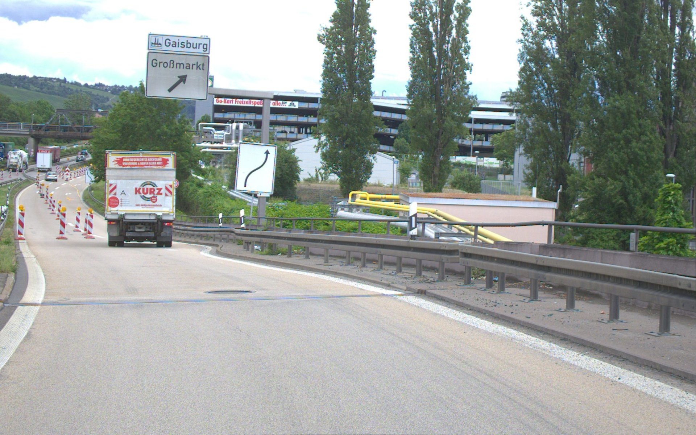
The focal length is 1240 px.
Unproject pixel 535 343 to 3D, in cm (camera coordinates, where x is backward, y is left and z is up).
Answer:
(-1263, -194, -131)

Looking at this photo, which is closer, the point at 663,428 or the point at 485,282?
the point at 663,428

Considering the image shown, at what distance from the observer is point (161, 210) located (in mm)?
45066

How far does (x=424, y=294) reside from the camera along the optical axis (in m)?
18.6

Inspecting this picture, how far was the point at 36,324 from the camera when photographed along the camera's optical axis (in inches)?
580

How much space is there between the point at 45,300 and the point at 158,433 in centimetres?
1052

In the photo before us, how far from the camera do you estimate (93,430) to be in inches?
321

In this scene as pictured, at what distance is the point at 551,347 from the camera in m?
12.2

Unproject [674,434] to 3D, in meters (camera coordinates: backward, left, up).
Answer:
(-7.80, -2.07, -1.38)

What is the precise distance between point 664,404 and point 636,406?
8.3 inches

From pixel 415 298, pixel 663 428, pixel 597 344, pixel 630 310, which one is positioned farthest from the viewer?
pixel 415 298

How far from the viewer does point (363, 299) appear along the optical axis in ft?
58.3

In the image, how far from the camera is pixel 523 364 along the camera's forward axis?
434 inches

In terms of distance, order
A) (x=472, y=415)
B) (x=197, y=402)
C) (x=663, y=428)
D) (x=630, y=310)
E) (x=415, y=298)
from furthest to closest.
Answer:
1. (x=415, y=298)
2. (x=630, y=310)
3. (x=197, y=402)
4. (x=472, y=415)
5. (x=663, y=428)

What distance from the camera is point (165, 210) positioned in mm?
45084

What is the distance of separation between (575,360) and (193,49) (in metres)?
45.1

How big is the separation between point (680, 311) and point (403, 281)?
355 inches

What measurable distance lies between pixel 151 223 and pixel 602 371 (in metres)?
42.2

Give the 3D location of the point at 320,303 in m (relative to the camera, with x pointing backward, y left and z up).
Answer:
(-17.25, 0.34, -1.25)

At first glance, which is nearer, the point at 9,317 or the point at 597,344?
the point at 597,344

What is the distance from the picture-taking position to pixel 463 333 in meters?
13.6

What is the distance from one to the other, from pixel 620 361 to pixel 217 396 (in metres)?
3.87

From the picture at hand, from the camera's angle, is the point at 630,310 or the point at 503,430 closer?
the point at 503,430
